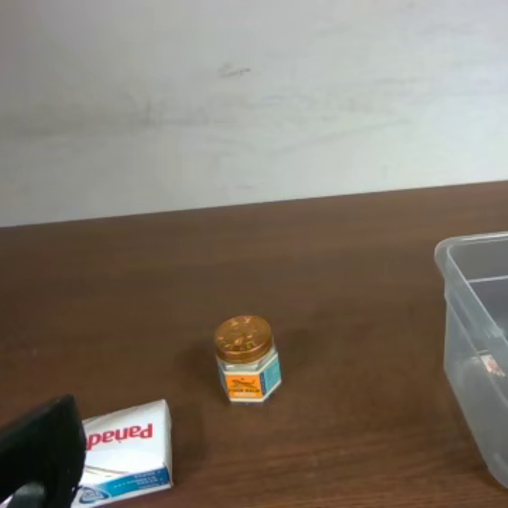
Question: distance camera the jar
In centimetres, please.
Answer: It's 29.8 cm away.

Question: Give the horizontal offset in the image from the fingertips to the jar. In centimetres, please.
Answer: Maybe 4.3 cm left.

